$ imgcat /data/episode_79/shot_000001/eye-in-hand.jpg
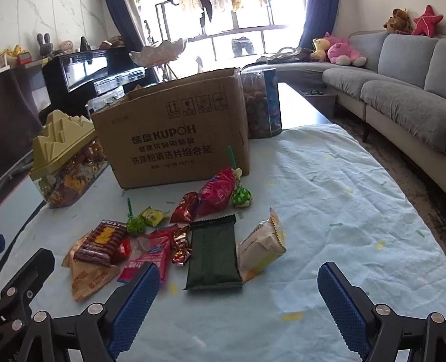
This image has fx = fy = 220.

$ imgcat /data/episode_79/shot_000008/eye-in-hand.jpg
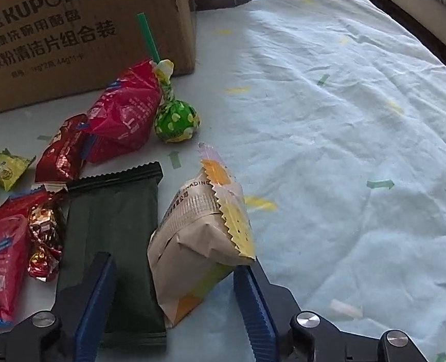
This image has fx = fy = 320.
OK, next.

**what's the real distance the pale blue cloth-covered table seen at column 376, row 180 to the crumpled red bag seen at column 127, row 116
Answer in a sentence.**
The vector from the pale blue cloth-covered table seen at column 376, row 180 to the crumpled red bag seen at column 127, row 116 has a length of 5.3 in.

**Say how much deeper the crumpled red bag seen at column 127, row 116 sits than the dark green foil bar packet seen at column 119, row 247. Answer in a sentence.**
The crumpled red bag seen at column 127, row 116 is farther from the camera than the dark green foil bar packet seen at column 119, row 247 by 1.1 in.

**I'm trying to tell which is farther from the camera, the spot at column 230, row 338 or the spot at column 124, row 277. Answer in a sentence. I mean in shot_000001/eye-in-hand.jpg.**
Between the spot at column 230, row 338 and the spot at column 124, row 277, the more distant from the lens is the spot at column 124, row 277.

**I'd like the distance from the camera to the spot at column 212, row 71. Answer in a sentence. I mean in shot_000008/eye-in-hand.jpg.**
As far as I can tell, the spot at column 212, row 71 is 9.0 in from the camera.

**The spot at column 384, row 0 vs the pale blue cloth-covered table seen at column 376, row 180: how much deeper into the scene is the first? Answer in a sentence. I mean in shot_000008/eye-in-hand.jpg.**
Measured from the camera, the spot at column 384, row 0 sits behind the pale blue cloth-covered table seen at column 376, row 180 by 33.6 in.

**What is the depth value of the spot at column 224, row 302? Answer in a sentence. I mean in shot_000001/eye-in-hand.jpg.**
The depth of the spot at column 224, row 302 is 6.6 in.

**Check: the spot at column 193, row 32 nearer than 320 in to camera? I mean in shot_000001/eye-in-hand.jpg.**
yes

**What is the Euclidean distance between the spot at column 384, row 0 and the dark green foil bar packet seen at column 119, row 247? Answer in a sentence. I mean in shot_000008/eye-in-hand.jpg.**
Measured in 3D, the distance from the spot at column 384, row 0 to the dark green foil bar packet seen at column 119, row 247 is 53.2 in.

